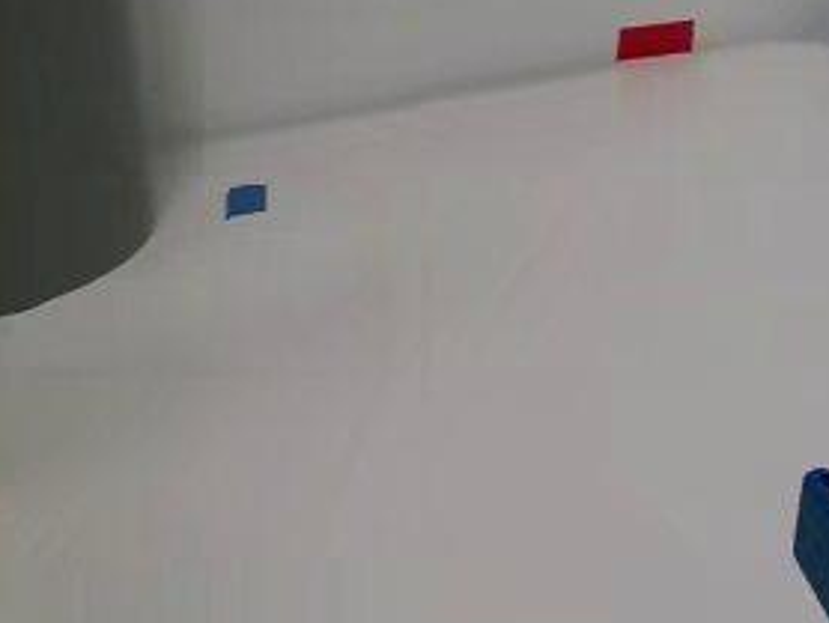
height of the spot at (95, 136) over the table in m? 0.057 m
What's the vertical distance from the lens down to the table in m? 0.190 m
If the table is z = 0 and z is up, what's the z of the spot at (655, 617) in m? 0.000 m
